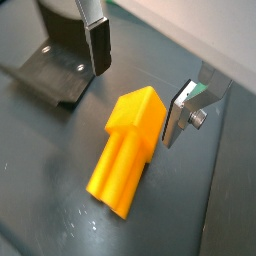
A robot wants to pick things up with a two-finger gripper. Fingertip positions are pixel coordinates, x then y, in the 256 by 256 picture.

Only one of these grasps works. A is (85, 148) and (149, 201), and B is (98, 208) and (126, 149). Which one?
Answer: A

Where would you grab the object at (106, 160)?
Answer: [[100, 145], [153, 186]]

